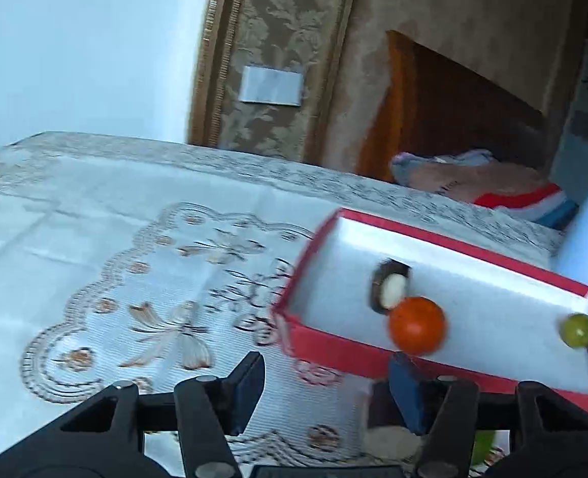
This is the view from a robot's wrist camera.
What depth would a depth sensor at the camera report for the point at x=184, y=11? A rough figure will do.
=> It's roughly 28 in from the lens.
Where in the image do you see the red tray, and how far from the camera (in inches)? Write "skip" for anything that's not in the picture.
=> x=331, y=355, 9 in
